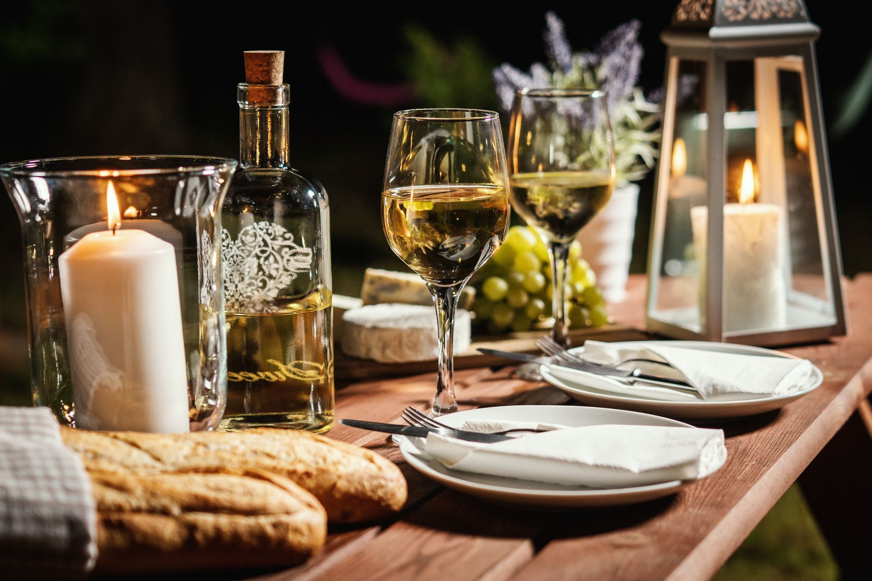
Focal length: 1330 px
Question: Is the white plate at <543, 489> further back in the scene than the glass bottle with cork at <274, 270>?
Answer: No

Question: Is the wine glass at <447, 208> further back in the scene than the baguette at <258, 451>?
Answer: Yes

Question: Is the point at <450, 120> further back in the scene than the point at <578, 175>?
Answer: No

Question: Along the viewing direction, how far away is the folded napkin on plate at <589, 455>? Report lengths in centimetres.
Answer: 81.5 cm

